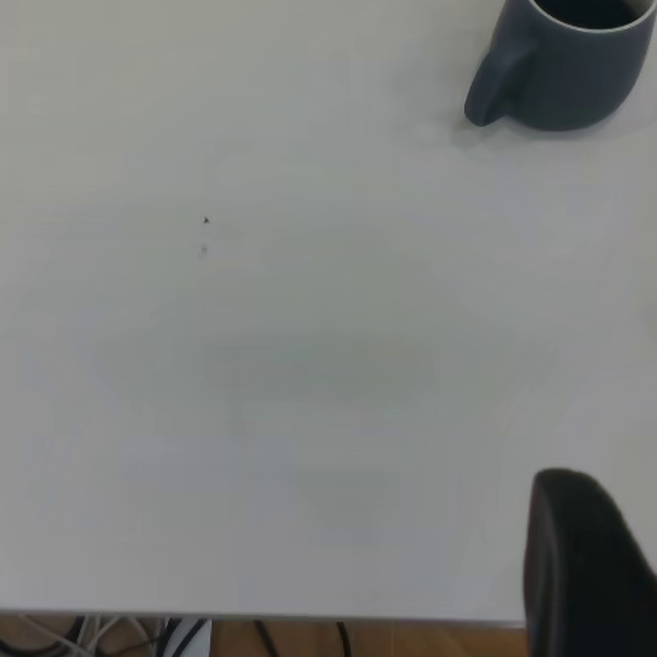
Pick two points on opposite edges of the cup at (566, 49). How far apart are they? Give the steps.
Physical size ≈ 9.5 cm
Edge pixels: (488, 49), (647, 49)
Size in the image = 647 − 488 = 159 px
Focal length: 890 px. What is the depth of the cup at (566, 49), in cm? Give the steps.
Depth = focal length × physical size ÷ size in the image = 890 × 9.5 ÷ 159 = 53.2 cm
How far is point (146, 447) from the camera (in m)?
0.490
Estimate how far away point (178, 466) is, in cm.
48.5
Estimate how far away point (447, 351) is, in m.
0.515
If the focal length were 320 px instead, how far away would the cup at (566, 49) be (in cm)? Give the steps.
Depth = focal length × physical size ÷ size in the image = 320 × 9.5 ÷ 159 = 19.1 cm
